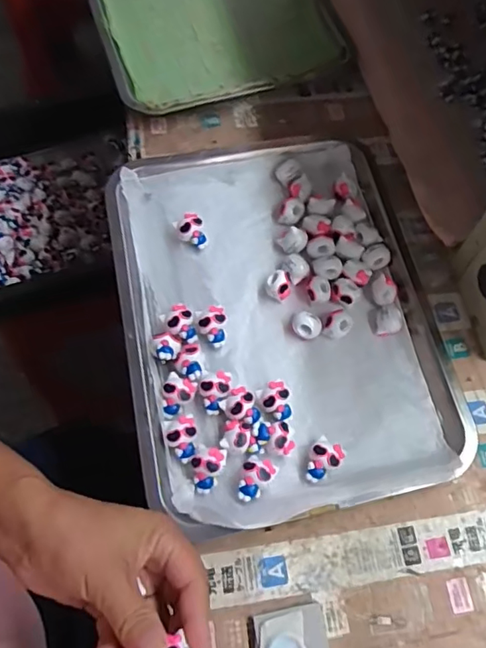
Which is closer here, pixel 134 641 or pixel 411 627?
pixel 134 641

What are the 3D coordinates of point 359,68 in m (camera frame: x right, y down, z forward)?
(0.129, -0.279, 0.580)

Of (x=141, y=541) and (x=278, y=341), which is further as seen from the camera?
(x=278, y=341)

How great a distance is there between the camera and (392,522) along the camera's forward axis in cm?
39.9

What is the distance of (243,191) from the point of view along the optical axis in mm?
526

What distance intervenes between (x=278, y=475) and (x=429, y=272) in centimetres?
23.9

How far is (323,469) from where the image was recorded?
39.8cm

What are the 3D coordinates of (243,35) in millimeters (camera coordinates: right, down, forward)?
(2, -330, 615)

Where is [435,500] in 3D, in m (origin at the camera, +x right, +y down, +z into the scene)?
(0.152, 0.140, 0.404)

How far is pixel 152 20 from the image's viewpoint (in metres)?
0.636

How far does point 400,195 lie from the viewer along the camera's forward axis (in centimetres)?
52.7

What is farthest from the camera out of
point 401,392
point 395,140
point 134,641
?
point 395,140

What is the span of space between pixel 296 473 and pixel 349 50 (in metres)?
0.462

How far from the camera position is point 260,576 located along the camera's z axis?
38.1 cm

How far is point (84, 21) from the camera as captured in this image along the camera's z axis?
56.26 inches

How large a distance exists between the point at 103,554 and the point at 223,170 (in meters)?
0.369

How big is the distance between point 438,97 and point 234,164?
0.238 m

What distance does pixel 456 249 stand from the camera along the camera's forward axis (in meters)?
0.476

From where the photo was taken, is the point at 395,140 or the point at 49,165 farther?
the point at 49,165

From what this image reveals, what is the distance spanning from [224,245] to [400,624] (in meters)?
0.342

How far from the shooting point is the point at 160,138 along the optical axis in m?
0.563

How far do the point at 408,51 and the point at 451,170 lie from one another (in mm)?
178

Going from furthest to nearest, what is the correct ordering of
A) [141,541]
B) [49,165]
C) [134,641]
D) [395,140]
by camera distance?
1. [49,165]
2. [395,140]
3. [141,541]
4. [134,641]
